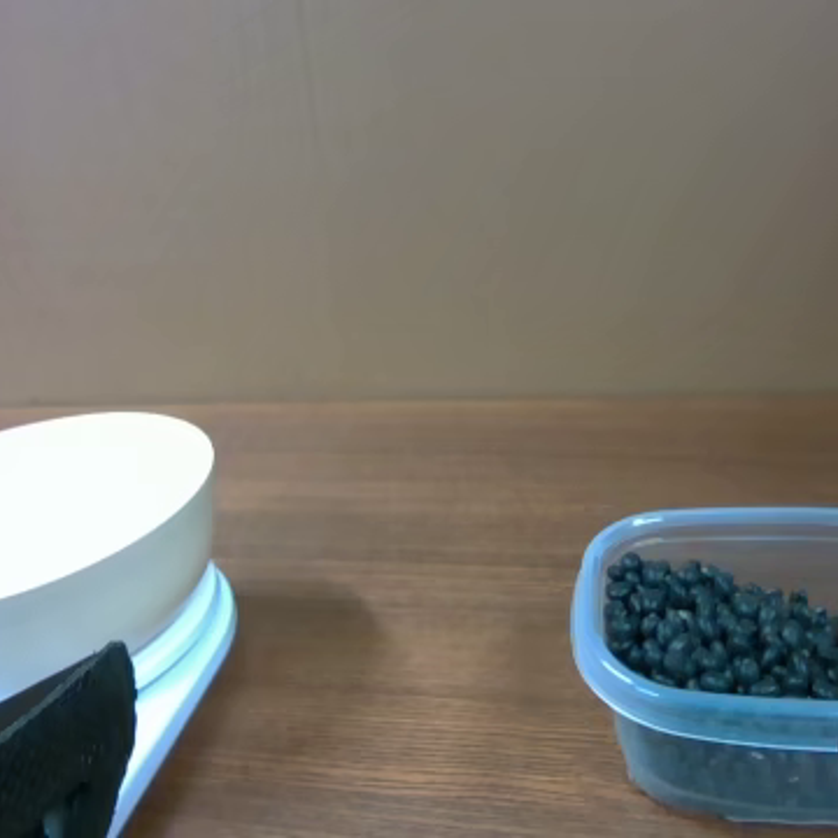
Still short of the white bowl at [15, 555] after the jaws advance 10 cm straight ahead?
yep

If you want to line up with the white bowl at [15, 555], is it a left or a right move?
left

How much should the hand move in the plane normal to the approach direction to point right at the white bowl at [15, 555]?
25.1 cm to the left, then 15.2 cm down

